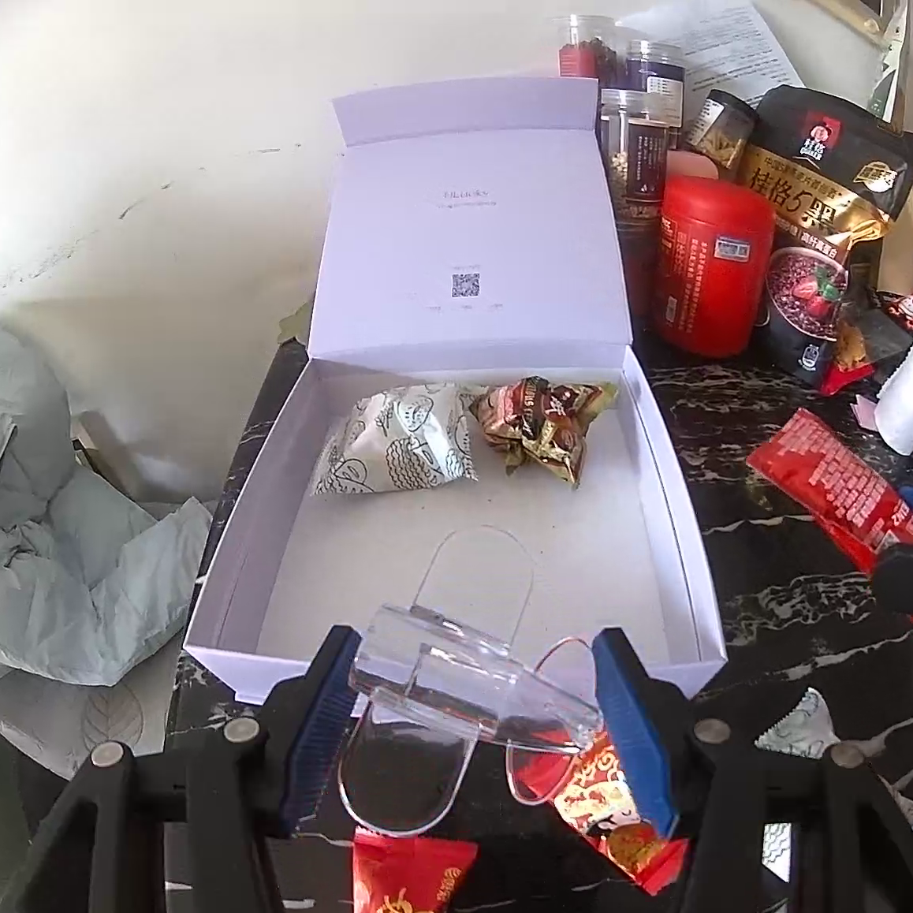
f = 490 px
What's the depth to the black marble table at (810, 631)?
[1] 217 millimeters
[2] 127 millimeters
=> 1
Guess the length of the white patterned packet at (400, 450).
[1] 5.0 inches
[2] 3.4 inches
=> 2
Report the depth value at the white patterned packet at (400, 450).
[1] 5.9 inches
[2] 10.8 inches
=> 2
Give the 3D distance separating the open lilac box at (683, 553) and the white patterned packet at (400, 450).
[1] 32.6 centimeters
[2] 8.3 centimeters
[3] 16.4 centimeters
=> 3
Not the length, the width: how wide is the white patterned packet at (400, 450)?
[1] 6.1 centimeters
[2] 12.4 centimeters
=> 1
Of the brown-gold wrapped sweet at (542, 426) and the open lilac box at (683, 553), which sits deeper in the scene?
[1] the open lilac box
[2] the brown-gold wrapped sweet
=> 2
